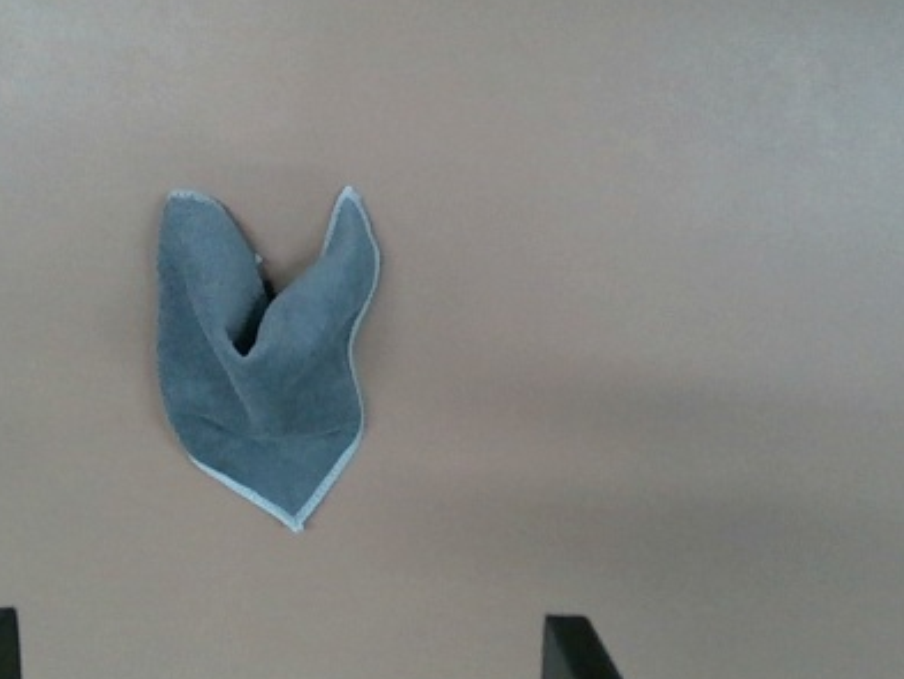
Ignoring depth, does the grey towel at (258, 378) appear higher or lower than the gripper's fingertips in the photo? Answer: Higher.
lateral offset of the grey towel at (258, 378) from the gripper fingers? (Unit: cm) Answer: 3.4 centimeters left.
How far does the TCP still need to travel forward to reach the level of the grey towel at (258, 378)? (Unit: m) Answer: 0.313 meters.
